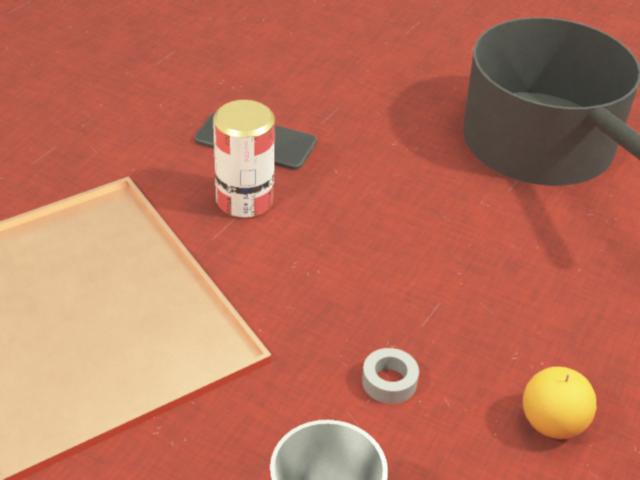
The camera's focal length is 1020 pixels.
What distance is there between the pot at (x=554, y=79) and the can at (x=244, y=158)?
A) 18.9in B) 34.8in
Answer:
A)
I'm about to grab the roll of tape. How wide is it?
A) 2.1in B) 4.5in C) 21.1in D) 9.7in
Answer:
A)
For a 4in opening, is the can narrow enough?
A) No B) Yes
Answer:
B)
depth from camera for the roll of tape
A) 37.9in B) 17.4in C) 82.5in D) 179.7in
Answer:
A)
